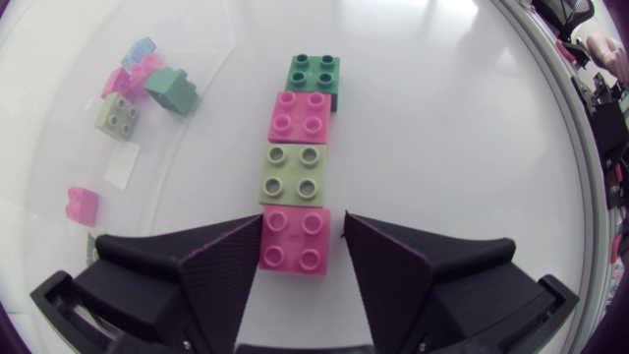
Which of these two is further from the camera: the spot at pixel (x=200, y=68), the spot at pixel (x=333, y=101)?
The spot at pixel (x=200, y=68) sits farther back.
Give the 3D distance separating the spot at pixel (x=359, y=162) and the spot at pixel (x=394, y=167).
Straight line: 21 millimetres.
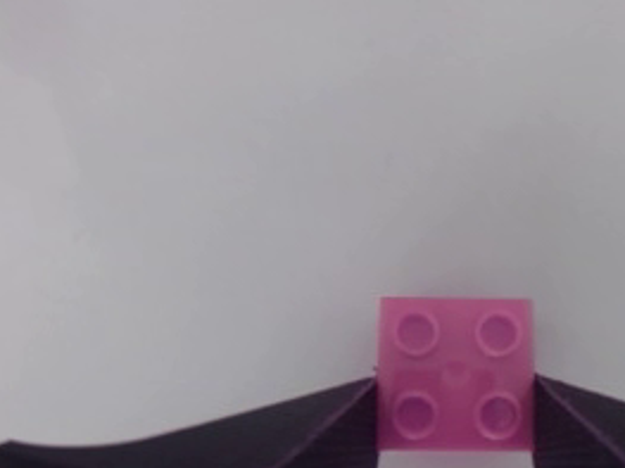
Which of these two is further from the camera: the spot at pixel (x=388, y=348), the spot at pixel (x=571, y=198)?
The spot at pixel (x=571, y=198) sits farther back.
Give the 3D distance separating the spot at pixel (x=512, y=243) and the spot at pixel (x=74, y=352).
Straight line: 122 millimetres.
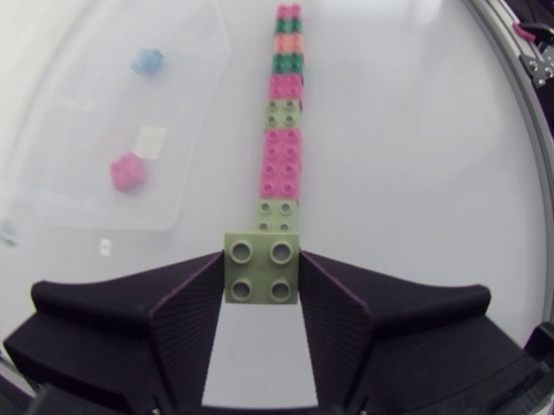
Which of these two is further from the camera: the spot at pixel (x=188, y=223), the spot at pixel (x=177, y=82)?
The spot at pixel (x=177, y=82) sits farther back.
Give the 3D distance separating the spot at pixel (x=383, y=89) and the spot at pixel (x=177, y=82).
Straight line: 240 millimetres.
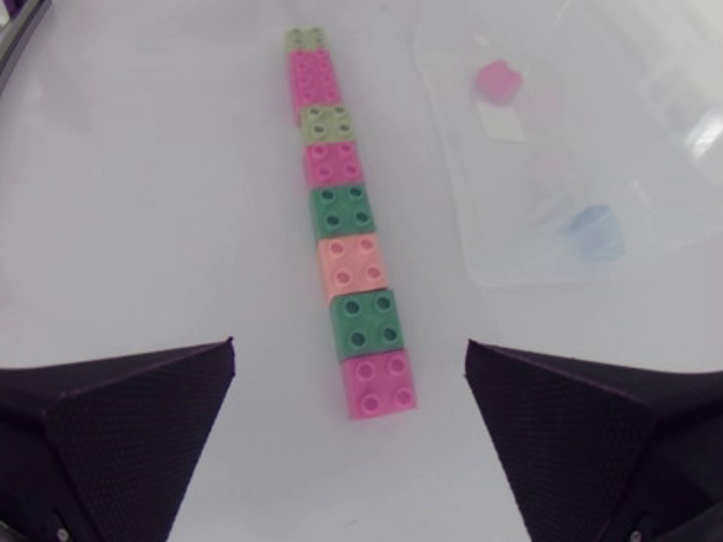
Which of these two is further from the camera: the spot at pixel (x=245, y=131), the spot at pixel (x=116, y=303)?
The spot at pixel (x=245, y=131) sits farther back.
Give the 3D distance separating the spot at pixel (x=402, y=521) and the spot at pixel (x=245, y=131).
Straight line: 261 millimetres.
